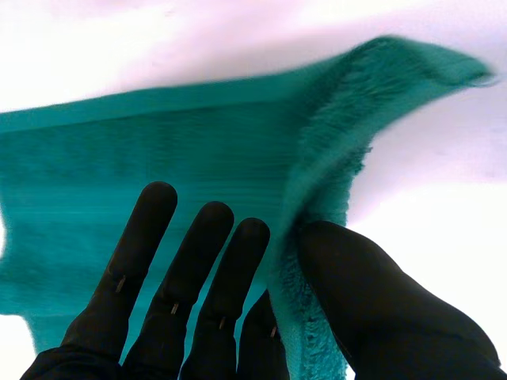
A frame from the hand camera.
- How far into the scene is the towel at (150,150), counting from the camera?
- Looks like 238 mm.
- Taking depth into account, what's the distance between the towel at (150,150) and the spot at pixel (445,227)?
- About 225 mm apart.
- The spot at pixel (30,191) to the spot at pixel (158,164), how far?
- About 119 mm.
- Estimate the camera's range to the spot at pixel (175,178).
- Maybe 239 mm.
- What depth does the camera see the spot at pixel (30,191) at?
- The spot at pixel (30,191) sits about 260 mm away.
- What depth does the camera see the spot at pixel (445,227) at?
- Estimated at 222 mm.
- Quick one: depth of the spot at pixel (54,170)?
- Maybe 254 mm.
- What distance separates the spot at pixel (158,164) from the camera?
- Its depth is about 239 mm.
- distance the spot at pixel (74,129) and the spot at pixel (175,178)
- Around 90 mm.
